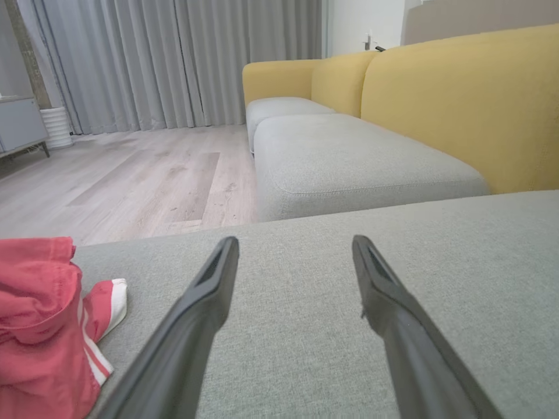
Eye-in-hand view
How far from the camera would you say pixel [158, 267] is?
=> 1.1 feet
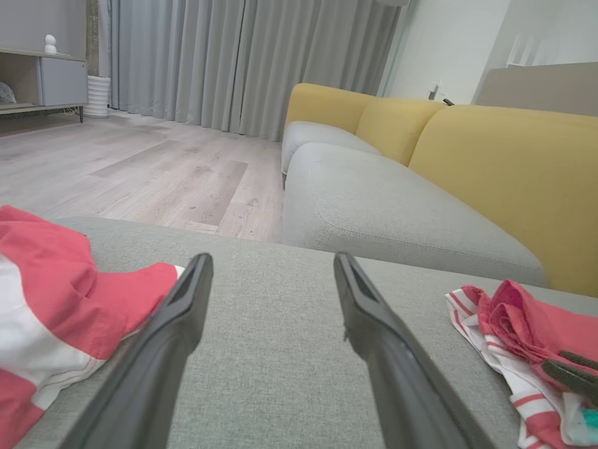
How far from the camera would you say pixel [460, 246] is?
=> 2.2 feet
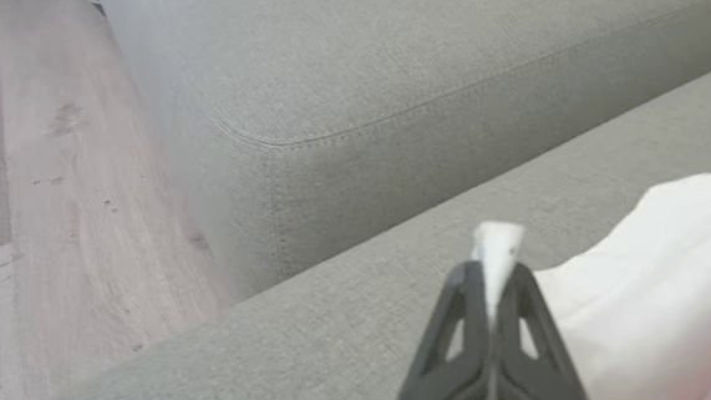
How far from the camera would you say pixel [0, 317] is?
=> 2.9 feet
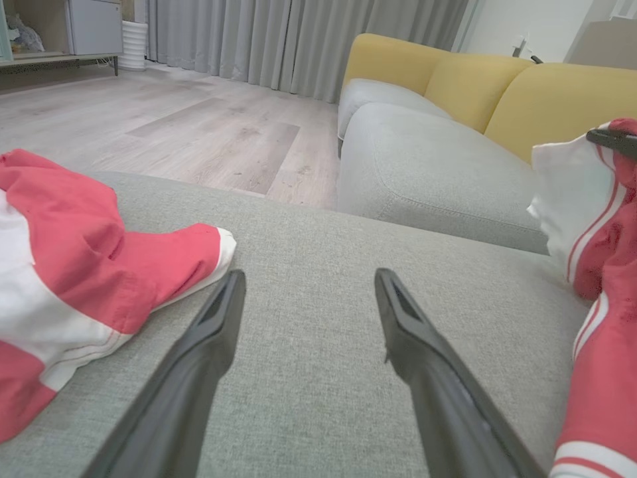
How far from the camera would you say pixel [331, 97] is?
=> 11.3 feet
